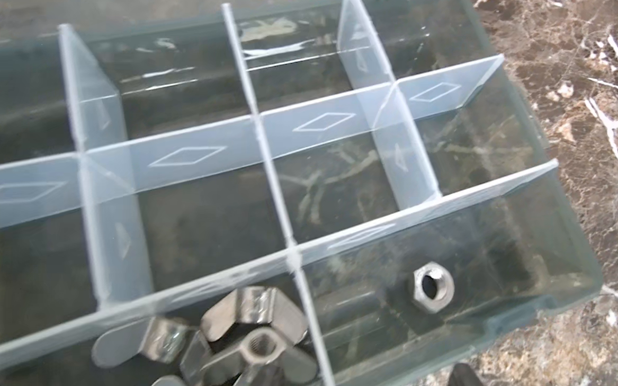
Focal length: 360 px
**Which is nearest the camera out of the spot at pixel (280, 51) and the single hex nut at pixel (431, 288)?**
The single hex nut at pixel (431, 288).

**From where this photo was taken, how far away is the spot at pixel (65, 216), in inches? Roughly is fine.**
Around 9 inches.

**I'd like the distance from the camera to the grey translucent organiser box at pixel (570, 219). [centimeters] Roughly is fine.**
Around 17 centimeters.

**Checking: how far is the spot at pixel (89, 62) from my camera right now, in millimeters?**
Around 200 millimeters.

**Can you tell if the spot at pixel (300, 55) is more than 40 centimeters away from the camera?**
Nope.

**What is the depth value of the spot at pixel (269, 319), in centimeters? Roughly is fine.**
Around 19 centimeters.

